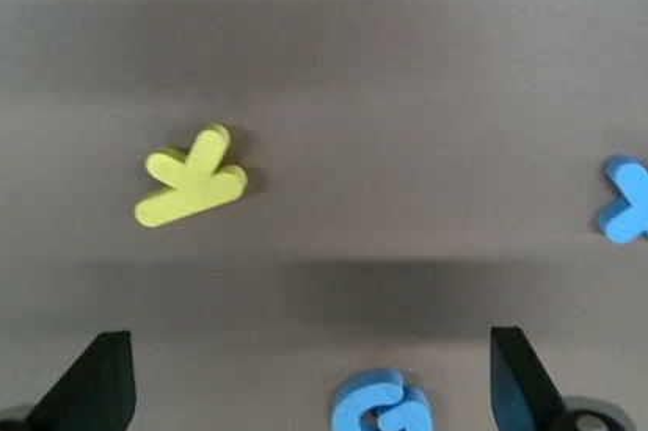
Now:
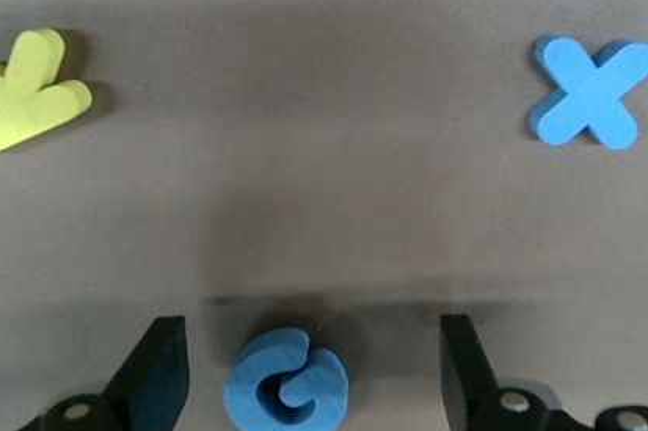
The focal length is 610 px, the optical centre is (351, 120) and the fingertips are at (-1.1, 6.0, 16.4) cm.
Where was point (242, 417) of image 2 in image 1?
out of view
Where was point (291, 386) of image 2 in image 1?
[387, 416]
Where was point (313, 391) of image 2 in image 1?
[405, 421]
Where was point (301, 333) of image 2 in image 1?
[397, 373]
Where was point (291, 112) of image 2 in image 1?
[406, 199]
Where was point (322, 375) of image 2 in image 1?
[414, 409]
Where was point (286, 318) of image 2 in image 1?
[385, 361]
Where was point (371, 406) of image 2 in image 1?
out of view
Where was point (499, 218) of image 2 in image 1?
[567, 293]
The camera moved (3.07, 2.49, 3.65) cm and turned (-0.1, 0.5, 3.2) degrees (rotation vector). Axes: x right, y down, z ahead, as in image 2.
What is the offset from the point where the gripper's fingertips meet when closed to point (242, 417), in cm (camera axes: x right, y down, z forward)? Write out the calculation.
In image 1: out of view, so can't triangulate
Estimated depth ~ 15.9 cm
Right of the camera = (x - centre x) * depth / focal length = (242 - 351) * 15.9 / 610 = -2.8 cm
Down from the camera = (y - centre y) * depth / focal length = (417 - 120) * 15.9 / 610 = 7.7 cm
From the fingertips = (right, down, depth) - fingertips = (-2.8, 7.7, 15.9) - (-1.1, 6.0, 16.4) = (-1.7, 1.7, -0.5) cm
Between the fingers? maybe
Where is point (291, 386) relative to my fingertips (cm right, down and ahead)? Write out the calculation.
In image 1: (387, 416)
Lens distortion: small
With the camera's turn undone = (387, 416) rotated by (0.1, -0.5, -3.2) degrees = (398, 412)
Shift in x = 398 - 291 = 107 px
Pixels from centre = 398 - 351 = 47 px
Depth = (focal length * move right - pixels from centre * move ahead) / shift = (610 * 3.07 - 47 * 3.65) / 107 = (1872.7 - 171.55) / 107 = 1701.15 / 107 = 15.9 cm
Right of the camera = (x - centre x) * depth / focal length = (291 - 351) * 15.9 / 610 = -1.6 cm
Down from the camera = (y - centre y) * depth / focal length = (386 - 120) * 15.9 / 610 = 6.9 cm
From the fingertips = (right, down, depth) - fingertips = (-1.6, 6.9, 15.9) - (-1.1, 6.0, 16.4) = (-0.5, 0.9, -0.5) cm
Between the fingers? yes
